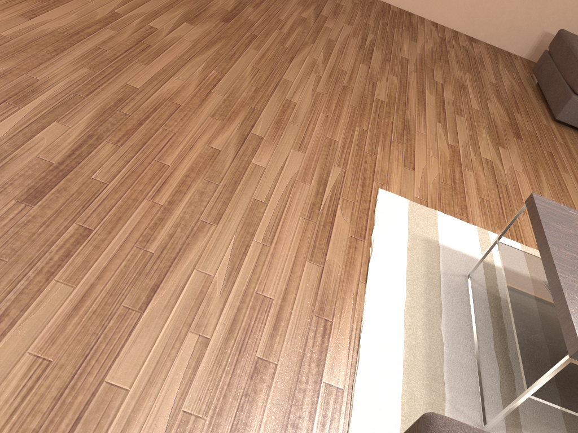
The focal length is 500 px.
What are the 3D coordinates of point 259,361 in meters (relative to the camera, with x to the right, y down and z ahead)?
(-0.11, 0.52, 1.79)

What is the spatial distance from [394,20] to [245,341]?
473 cm

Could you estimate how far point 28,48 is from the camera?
2.85m

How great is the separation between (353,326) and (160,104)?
5.48 feet

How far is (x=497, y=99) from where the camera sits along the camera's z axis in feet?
15.2

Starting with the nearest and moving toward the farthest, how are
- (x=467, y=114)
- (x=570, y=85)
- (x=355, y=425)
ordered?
1. (x=355, y=425)
2. (x=467, y=114)
3. (x=570, y=85)

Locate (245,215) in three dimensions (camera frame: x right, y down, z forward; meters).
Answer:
(-0.20, 0.00, 2.36)

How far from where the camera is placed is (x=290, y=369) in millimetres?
1809

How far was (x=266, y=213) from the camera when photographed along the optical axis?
7.91 ft

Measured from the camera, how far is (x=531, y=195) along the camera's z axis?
217 centimetres

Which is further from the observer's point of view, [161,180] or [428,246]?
[428,246]

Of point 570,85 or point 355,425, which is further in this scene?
point 570,85

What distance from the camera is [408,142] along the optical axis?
3430 millimetres

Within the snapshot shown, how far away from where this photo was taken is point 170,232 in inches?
83.8

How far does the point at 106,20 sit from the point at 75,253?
216 cm

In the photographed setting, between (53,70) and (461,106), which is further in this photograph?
(461,106)

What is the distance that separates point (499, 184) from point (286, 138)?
152 cm

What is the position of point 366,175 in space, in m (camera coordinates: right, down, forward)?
(0.45, -0.24, 2.95)

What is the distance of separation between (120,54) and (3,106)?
36.2 inches

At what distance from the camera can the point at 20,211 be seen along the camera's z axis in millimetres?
1967

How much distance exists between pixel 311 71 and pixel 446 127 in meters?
1.11

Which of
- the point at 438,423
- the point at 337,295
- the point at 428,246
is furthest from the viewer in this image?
the point at 428,246

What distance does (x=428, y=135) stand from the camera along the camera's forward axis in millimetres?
3616
